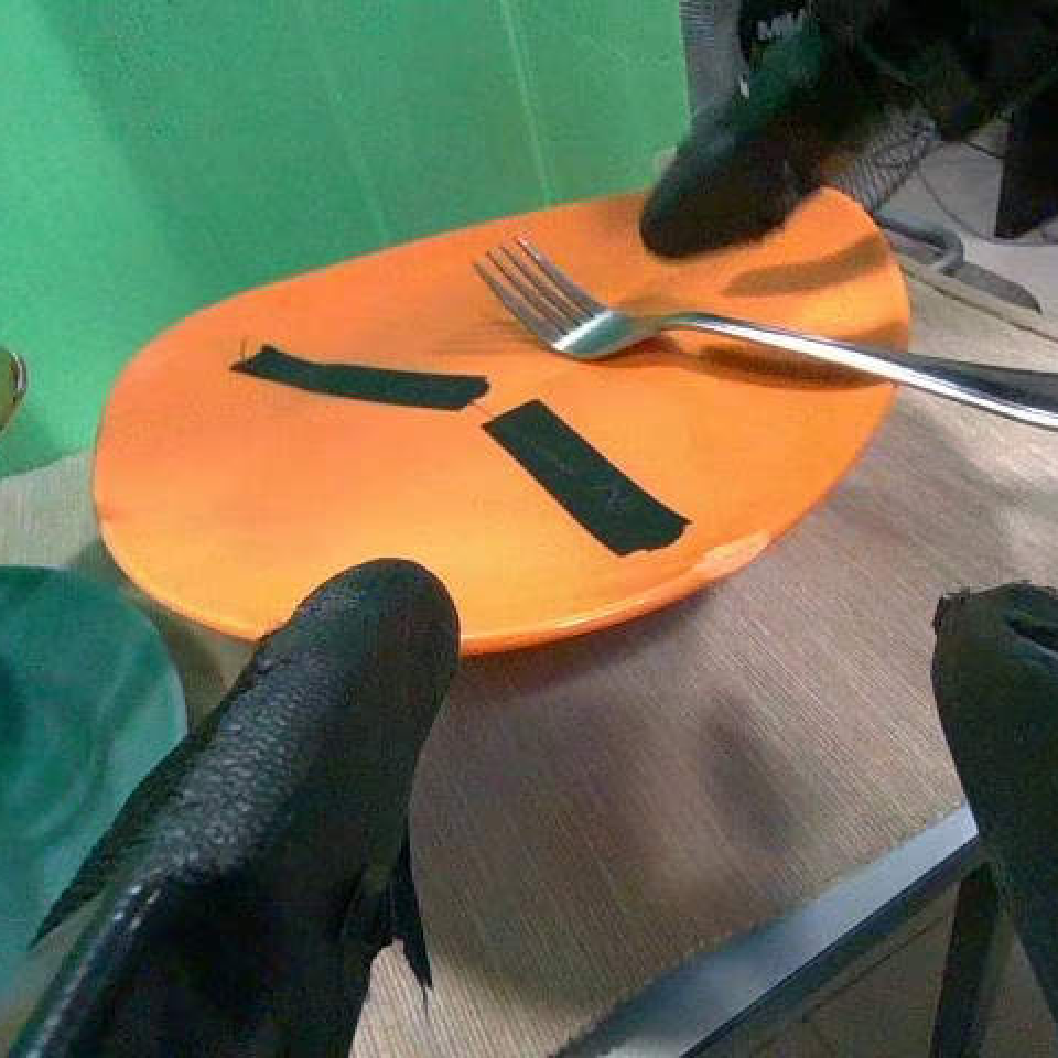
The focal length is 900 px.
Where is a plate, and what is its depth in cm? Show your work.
Location: (344, 486)
Edge pixels: (105, 539), (907, 331)
Apparent size = √((907 - 105)² + (539 - 331)²) = 829 px
Real size ≈ 18.9 cm
Depth = focal length · real size / apparent size = 900 · 18.9 / 829 = 20.5 cm
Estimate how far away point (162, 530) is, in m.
0.202
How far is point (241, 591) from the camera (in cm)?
18.1
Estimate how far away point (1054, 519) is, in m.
0.252
